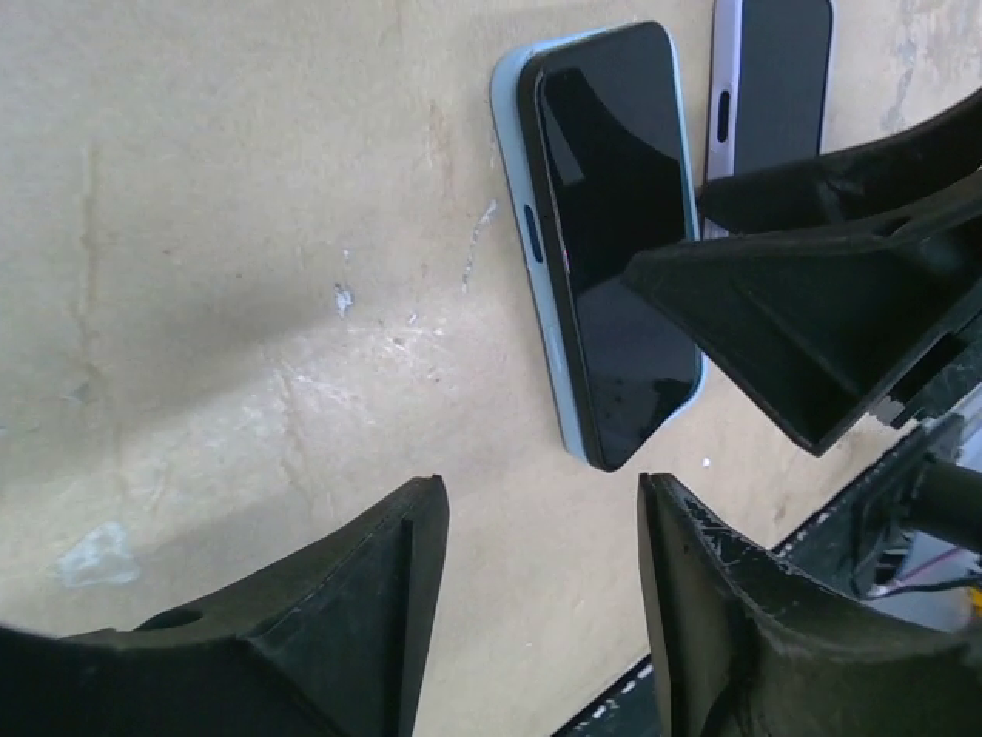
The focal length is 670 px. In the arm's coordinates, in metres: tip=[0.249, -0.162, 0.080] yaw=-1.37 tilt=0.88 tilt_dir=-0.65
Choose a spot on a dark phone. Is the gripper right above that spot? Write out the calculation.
Dark phone: pixel (598, 85)
Where the gripper would land: (387, 404)
Error right in the image ≈ 0.069 m
Error up in the image ≈ 0.093 m
Image right, in the arm's axes = (cos(yaw), sin(yaw)) = (cos(-1.37), sin(-1.37)) = (0.199, -0.980)
Image up, in the arm's axes = (-sin(yaw), cos(yaw)) = (0.980, 0.199)
Move = error right * image right + error up * image up = 0.069 * (0.199, -0.980) + 0.093 * (0.980, 0.199) = (0.105, -0.049) m
Target = tip + move = (0.249, -0.162) + (0.105, -0.049) = (0.354, -0.211) m
Distance to move = sqrt(0.105^2 + (-0.049)^2) = 0.116 m
Lined up (within 0.02 m)? 0.116 >= 0.02, so no
